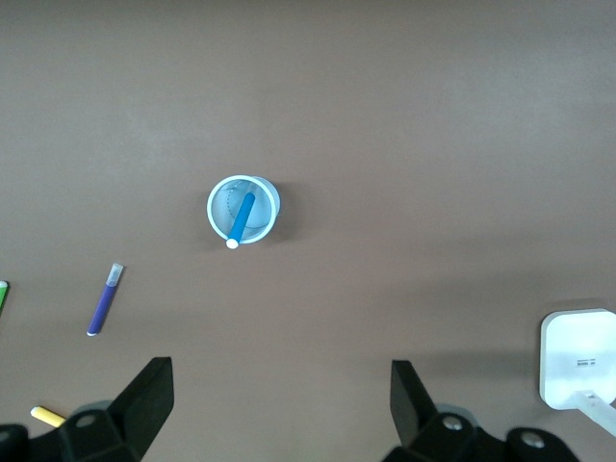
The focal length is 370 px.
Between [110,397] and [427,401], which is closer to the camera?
[427,401]

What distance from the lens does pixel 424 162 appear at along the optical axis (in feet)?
1.868

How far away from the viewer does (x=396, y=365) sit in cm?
14.2

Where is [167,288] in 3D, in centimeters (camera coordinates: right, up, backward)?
(-23.4, -9.2, -61.1)

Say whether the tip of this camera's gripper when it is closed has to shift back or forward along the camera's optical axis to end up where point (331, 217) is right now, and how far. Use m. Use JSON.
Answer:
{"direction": "forward", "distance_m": 0.423}

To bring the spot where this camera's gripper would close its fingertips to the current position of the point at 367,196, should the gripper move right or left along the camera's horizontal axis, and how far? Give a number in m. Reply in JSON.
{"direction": "right", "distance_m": 0.099}

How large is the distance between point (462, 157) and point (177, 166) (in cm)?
43.9

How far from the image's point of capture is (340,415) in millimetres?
644

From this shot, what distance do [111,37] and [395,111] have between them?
436 millimetres

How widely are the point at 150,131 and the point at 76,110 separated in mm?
118

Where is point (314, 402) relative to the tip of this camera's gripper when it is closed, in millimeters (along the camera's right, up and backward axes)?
(17, -234, -477)

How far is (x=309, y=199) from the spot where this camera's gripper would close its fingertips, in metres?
0.433

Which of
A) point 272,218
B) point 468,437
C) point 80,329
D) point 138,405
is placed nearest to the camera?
point 468,437

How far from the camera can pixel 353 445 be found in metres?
0.654

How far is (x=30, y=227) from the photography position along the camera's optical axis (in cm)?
59.7

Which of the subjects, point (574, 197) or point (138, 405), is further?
point (574, 197)

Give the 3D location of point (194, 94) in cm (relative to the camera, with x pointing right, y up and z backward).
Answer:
(-17.4, 20.8, -55.9)

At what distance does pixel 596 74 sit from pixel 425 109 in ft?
0.829

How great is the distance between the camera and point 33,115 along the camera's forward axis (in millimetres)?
567

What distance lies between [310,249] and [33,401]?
56.0 centimetres

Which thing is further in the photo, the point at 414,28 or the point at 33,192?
the point at 33,192

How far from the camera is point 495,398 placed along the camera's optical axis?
0.634m

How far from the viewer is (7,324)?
0.626 metres

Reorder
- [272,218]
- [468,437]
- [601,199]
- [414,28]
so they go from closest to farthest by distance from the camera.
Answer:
[468,437] → [272,218] → [414,28] → [601,199]

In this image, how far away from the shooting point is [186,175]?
0.580 m

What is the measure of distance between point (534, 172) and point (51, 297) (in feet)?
2.643

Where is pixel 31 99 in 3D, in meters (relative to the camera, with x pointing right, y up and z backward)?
(-0.426, 0.203, -0.563)
